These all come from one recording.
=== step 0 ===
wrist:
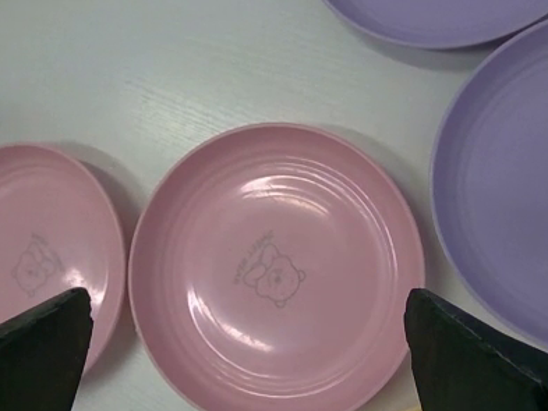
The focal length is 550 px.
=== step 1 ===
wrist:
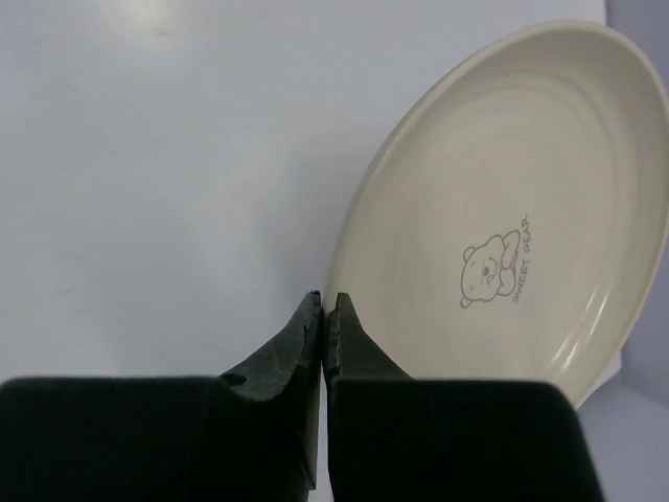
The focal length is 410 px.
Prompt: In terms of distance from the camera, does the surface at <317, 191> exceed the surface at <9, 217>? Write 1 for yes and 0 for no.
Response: 1

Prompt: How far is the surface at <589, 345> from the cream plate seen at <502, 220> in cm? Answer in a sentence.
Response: My estimate is 10.5cm.

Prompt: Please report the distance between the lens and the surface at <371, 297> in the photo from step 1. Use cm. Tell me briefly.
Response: Around 15.5cm.

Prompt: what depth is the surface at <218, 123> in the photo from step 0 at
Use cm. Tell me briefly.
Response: Roughly 39.7cm.

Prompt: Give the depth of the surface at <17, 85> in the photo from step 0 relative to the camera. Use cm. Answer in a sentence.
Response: The surface at <17, 85> in the photo from step 0 sits about 45.5cm away.

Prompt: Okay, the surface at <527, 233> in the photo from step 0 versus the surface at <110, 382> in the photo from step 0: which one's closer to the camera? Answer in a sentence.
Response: The surface at <527, 233> in the photo from step 0 is in front.

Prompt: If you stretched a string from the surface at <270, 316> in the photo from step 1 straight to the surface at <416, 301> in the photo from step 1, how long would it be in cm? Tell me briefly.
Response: 16.7cm

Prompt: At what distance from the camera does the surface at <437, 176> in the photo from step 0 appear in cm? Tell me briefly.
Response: Around 33.2cm.

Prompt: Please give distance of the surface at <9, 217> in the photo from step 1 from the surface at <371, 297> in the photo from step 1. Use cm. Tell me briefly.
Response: About 21.3cm apart.

